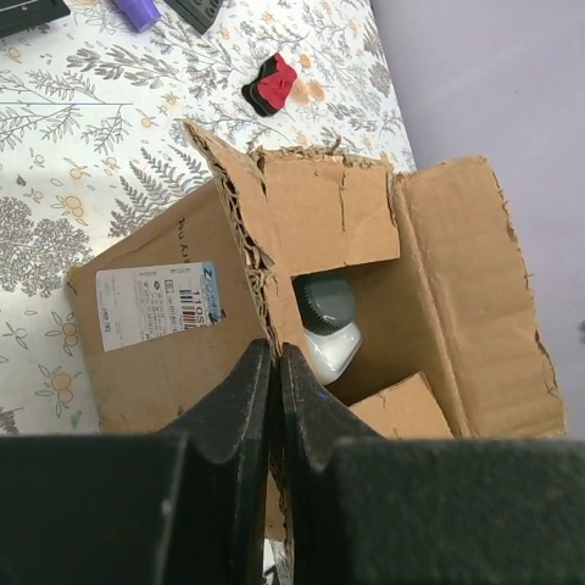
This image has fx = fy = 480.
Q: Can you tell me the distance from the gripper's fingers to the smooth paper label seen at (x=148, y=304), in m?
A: 0.109 m
